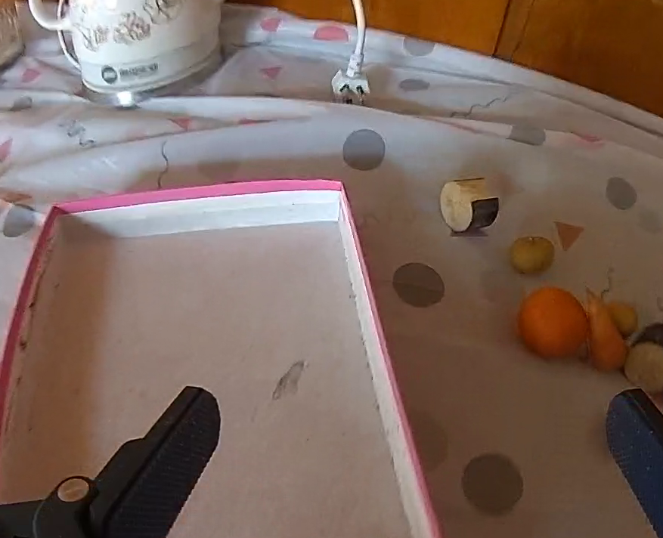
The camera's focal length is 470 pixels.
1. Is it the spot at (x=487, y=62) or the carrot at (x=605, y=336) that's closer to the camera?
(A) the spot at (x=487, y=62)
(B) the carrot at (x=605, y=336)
B
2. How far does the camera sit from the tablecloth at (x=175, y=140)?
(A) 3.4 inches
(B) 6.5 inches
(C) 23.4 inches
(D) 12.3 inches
D
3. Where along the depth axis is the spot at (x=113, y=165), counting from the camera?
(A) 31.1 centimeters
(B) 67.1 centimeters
A
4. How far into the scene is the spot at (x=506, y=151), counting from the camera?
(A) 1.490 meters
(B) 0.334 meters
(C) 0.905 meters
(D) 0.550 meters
B
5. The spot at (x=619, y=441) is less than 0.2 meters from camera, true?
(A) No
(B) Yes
B
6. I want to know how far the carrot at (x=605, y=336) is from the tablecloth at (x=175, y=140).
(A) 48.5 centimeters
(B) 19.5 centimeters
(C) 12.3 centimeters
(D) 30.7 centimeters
D
